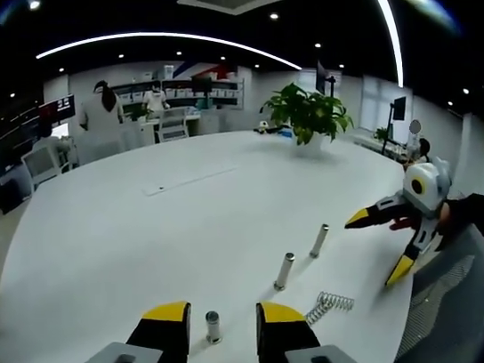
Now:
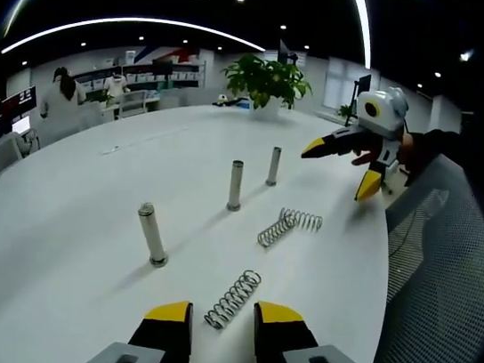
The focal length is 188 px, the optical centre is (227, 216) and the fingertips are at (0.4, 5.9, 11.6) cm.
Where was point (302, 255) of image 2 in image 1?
[334, 332]
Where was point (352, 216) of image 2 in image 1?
[381, 292]
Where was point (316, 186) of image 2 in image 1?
[354, 253]
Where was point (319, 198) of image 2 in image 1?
[355, 269]
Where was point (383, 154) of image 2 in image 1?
[419, 235]
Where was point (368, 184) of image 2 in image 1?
[400, 271]
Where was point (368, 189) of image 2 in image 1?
[400, 275]
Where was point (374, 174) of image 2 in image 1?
[407, 261]
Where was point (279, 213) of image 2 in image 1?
[318, 296]
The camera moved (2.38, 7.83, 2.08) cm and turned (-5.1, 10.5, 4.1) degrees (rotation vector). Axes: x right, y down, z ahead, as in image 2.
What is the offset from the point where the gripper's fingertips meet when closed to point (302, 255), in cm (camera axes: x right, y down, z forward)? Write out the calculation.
In image 1: (334, 332)
Lens distortion: too large to triangulate
Estimated depth ≈ 17.4 cm
Right of the camera ≈ 7.5 cm
Down from the camera ≈ 4.0 cm
From the fingertips = (right, down, depth) − fingertips = (7.5, 4.0, 17.4) − (0.4, 5.9, 11.6) = (7.1, -1.9, 5.8) cm
Would closing now pinch that exact spot? no
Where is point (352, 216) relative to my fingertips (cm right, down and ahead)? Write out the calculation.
In image 1: (381, 292)
Lens distortion: too large to triangulate
Estimated depth ≈ 23.4 cm
Right of the camera ≈ 18.5 cm
Down from the camera ≈ 0.1 cm
From the fingertips = (right, down, depth) − fingertips = (18.5, 0.1, 23.4) − (0.4, 5.9, 11.6) = (18.1, -5.8, 11.8) cm
Would closing now pinch that exact spot? no
